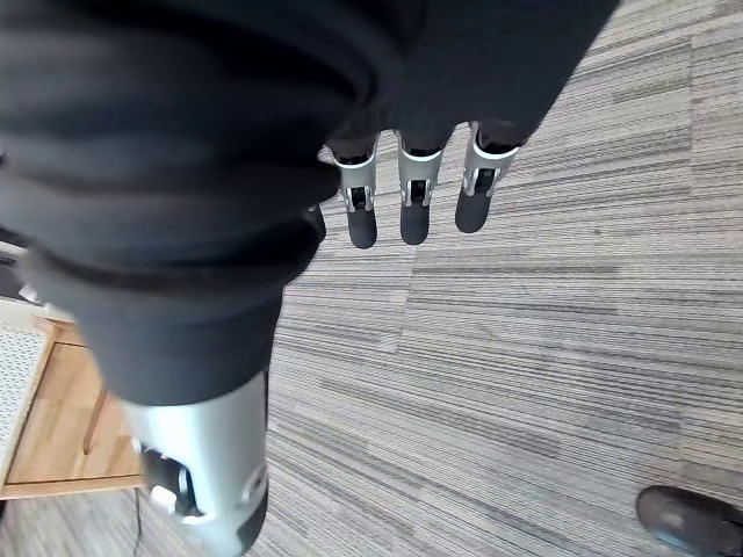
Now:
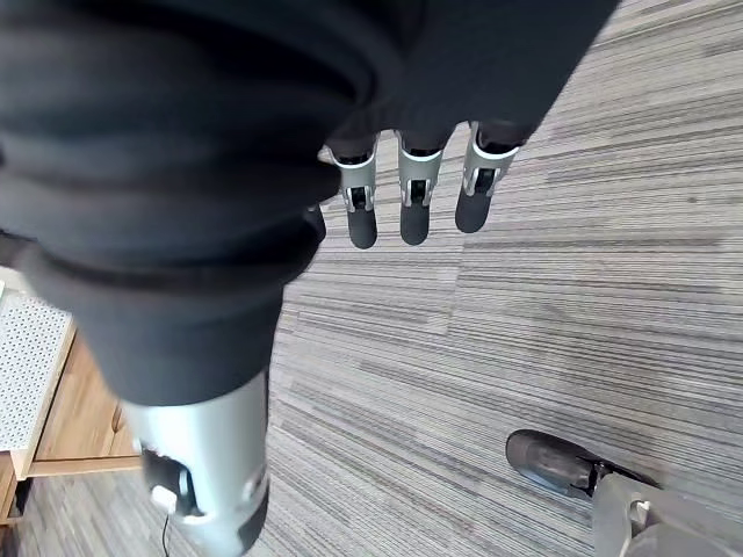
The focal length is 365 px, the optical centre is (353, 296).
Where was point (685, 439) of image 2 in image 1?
[586, 443]
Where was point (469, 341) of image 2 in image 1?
[415, 359]
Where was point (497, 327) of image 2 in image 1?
[438, 346]
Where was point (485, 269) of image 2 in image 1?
[429, 292]
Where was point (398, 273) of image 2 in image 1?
[357, 294]
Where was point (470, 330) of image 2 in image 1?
[416, 348]
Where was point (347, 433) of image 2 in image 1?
[308, 446]
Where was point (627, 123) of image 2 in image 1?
[545, 164]
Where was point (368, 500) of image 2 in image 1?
[324, 511]
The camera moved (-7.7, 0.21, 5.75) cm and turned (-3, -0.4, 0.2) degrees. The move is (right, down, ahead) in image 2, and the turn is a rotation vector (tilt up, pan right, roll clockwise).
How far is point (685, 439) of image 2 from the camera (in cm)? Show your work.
Match in image 1: (586, 443)
Lens distortion: small
Corrected for the turn = (586, 443) rotated by (3, 0.4, -0.2) degrees = (586, 421)
Parallax in x = 586 - 685 = -99 px
Pixels from centre = 586 - 353 = 233 px
Depth = (focal length * move right - pixels from centre * move ahead) / parallax = (365 * (-7.7) - 233 * 5.75) / (-99) = (-2810.5 - 1339.75) / (-99) = -4150.25 / (-99) = 41.9 cm
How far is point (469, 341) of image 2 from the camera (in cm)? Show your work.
Match in image 1: (415, 359)
Lens distortion: small
Corrected for the turn = (415, 359) rotated by (3, 0.4, -0.2) degrees = (417, 339)
Parallax in x = 417 - 469 = -52 px
Pixels from centre = 417 - 353 = 64 px
Depth = (focal length * move right - pixels from centre * move ahead) / parallax = (365 * (-7.7) - 64 * 5.75) / (-52) = (-2810.5 - 368) / (-52) = -3178.5 / (-52) = 61.1 cm
